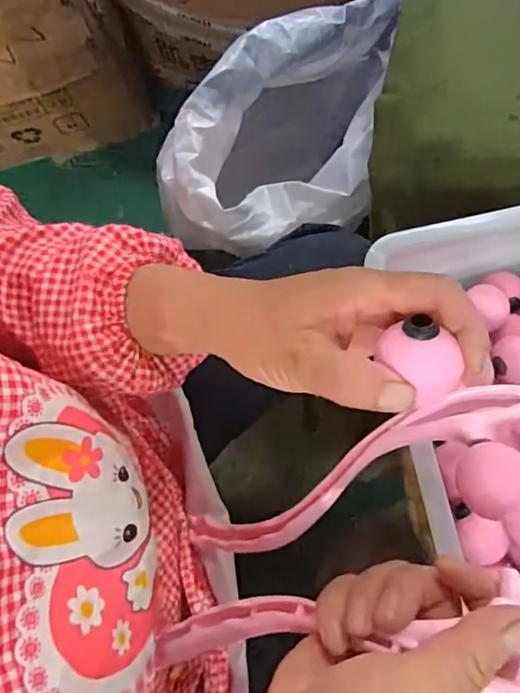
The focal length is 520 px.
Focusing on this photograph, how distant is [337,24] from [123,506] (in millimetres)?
598

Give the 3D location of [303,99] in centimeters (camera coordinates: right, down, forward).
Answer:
(8.4, -47.3, 95.3)

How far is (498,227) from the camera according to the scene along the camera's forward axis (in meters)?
0.41

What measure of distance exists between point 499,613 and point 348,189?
50.3 centimetres

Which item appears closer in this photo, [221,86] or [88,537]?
[88,537]

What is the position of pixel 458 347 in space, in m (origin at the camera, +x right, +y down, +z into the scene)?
(0.090, 0.000, 0.230)

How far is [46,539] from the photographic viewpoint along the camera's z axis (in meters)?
0.25

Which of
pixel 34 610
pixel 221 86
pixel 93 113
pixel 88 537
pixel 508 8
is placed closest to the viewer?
pixel 34 610

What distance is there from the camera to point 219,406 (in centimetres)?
55.6

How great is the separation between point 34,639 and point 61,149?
106.7cm

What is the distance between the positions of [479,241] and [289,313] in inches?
9.93

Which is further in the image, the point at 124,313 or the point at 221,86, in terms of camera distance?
the point at 221,86

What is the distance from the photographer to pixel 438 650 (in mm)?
217

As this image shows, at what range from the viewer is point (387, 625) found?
247 millimetres

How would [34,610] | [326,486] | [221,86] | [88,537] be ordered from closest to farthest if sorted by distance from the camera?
[34,610]
[88,537]
[326,486]
[221,86]

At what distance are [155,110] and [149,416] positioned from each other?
2.871ft

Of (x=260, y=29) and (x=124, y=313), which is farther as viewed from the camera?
(x=260, y=29)

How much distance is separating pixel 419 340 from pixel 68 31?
0.82m

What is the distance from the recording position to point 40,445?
254mm

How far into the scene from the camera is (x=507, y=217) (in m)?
0.41

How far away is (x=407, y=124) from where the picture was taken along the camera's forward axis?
469mm

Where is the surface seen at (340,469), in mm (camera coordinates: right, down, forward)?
(54, 79, 354)

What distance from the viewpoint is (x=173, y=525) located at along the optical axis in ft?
1.41
